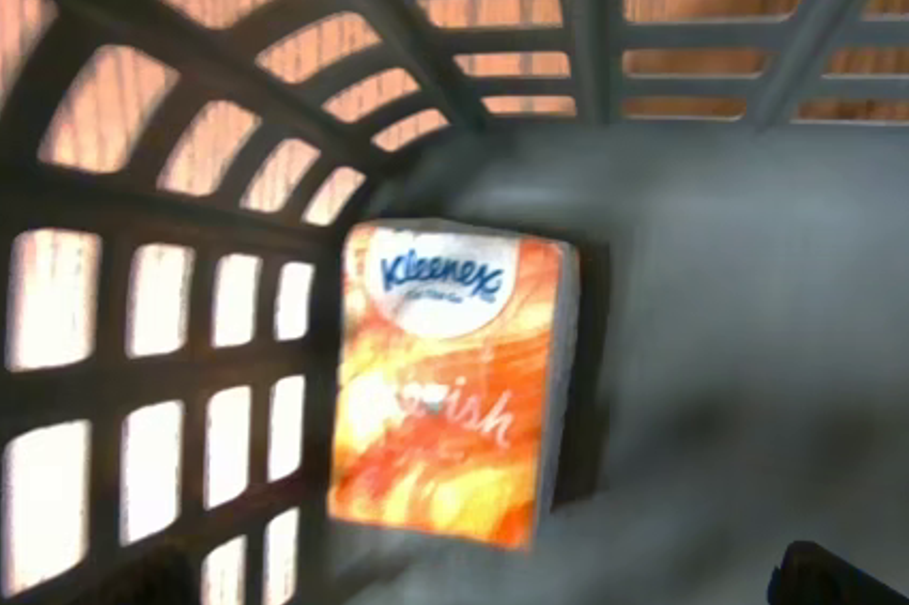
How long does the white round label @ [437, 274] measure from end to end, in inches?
about 1.4 inches
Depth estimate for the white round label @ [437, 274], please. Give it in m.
about 0.160 meters
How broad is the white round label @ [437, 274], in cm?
about 2.4 centimeters
